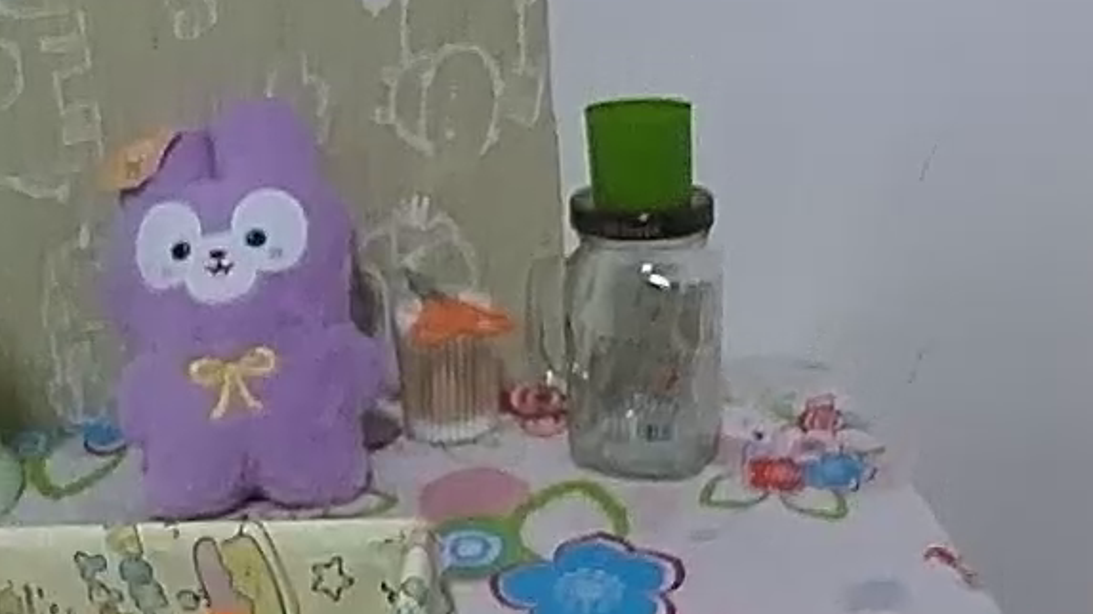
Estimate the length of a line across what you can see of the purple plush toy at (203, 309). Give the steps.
Physical span ≈ 12.4 cm
Edge pixels: (115, 318), (349, 296)
Span in the image = sqrt((349 - 115)^2 + (318 - 296)^2) = 235 px
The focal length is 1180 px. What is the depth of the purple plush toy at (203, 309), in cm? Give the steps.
Distance = focal length * physical span / span in the image = 1180 * 12.4 / 235 = 62.3 cm
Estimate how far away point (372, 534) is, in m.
0.384
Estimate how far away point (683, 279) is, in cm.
54.4
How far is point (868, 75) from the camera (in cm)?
62.2
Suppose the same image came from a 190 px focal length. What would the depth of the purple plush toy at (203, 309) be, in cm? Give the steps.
Distance = focal length * physical span / span in the image = 190 * 12.4 / 235 = 10.0 cm
